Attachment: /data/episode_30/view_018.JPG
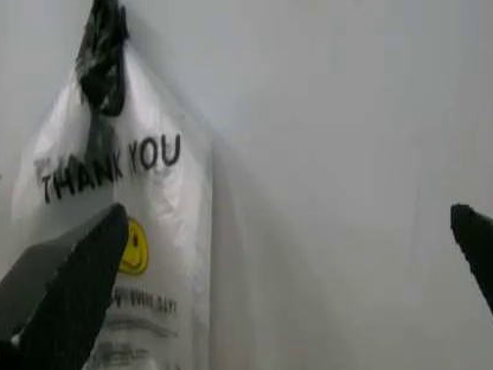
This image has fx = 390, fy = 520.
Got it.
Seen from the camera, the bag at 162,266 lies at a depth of 45.5 cm.
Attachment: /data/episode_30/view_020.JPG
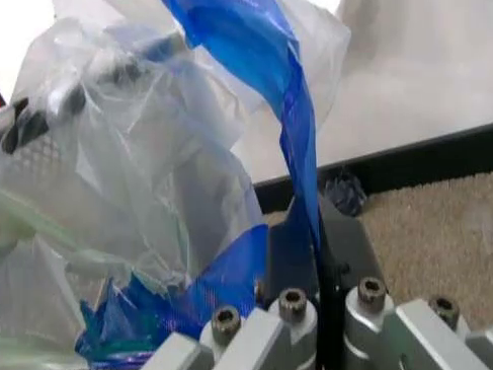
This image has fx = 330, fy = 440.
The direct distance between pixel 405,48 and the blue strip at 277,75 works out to 33.7 cm.
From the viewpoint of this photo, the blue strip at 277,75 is 13.7 cm away.
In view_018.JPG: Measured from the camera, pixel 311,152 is 47.8 cm away.
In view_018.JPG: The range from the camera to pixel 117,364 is 54.5 cm.
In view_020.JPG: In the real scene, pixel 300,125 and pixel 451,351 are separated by 7.9 cm, point to point.
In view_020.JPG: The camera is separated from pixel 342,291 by 9.3 cm.
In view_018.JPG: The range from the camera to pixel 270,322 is 51.0 cm.
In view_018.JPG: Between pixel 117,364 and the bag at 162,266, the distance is 17.5 cm.
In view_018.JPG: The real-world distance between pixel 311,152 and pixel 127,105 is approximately 23.9 cm.
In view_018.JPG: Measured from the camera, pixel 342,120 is 46.6 cm away.
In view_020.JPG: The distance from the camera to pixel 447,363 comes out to 6.1 cm.
